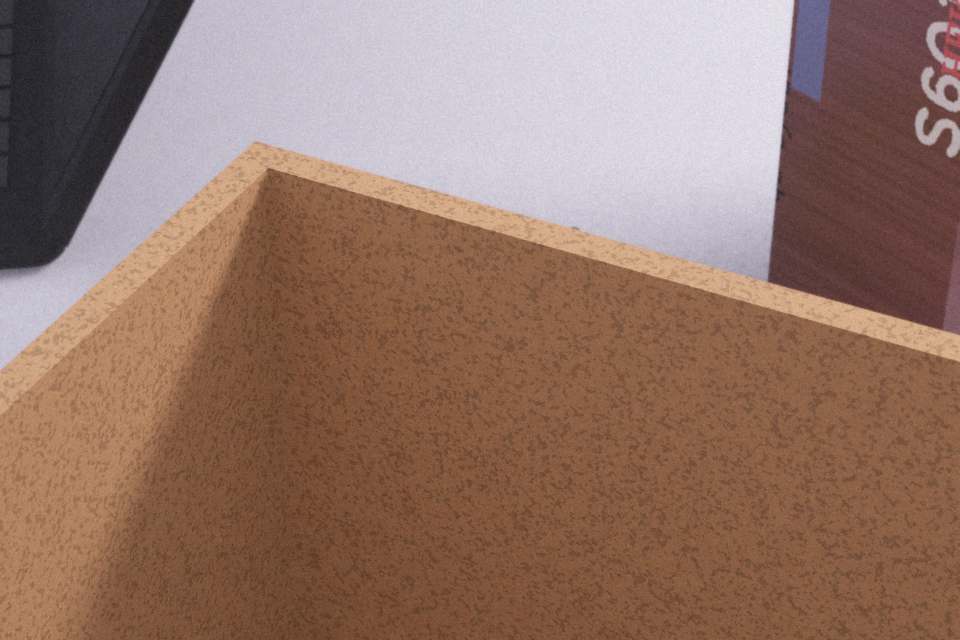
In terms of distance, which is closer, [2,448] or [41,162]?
[2,448]

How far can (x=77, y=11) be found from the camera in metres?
0.687

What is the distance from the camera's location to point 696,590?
37.1cm

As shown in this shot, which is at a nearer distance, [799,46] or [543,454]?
[543,454]

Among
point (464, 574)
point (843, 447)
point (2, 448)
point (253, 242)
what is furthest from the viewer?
point (464, 574)

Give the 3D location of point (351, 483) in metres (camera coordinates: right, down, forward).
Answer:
(-0.022, 0.028, 0.394)

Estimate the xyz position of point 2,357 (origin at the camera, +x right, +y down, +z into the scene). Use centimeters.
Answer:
(-12.4, 1.0, 60.8)

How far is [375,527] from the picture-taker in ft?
1.304

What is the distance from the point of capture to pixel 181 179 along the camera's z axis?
67.8 cm

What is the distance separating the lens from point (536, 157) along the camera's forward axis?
27.12 inches

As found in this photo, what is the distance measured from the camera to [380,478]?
0.390 metres

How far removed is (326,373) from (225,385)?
0.064 feet

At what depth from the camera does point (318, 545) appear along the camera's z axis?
16.01 inches

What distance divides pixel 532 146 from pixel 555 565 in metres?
0.325

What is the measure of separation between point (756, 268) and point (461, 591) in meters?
0.266

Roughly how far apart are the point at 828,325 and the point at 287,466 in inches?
4.32

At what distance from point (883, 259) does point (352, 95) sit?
228 mm

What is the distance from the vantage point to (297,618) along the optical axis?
0.420 meters

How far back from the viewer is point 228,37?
2.451 ft

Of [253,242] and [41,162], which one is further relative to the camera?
[41,162]

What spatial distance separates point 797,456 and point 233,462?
3.70 inches

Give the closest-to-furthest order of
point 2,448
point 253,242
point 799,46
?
1. point 2,448
2. point 253,242
3. point 799,46

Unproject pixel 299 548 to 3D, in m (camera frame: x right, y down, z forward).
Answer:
(-0.032, 0.040, 0.409)
